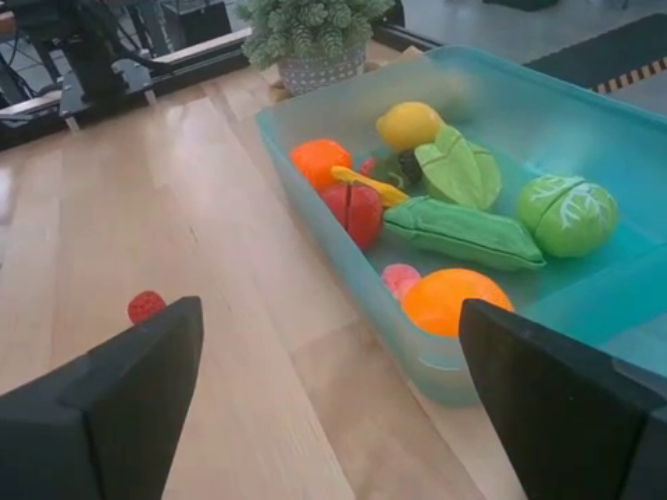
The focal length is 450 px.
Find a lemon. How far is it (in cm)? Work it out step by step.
Position in the image: (409, 125)
Opposite edges: (388, 145), (432, 107)
Size in pixels = sqrt((432 - 388)^2 + (145 - 107)^2) = 58 px
Real size ≈ 4.5 cm
Distance = focal length * real size / size in pixels = 450 * 4.5 / 58 = 34.9 cm
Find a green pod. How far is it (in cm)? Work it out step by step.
Position in the image: (452, 229)
Opposite edges: (386, 212), (540, 253)
Size in pixels = sqrt((540 - 386)^2 + (253 - 212)^2) = 159 px
Real size ≈ 9.3 cm
Distance = focal length * real size / size in pixels = 450 * 9.3 / 159 = 26.3 cm
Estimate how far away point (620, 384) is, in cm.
6.6
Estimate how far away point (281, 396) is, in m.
0.24
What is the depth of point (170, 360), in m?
0.08
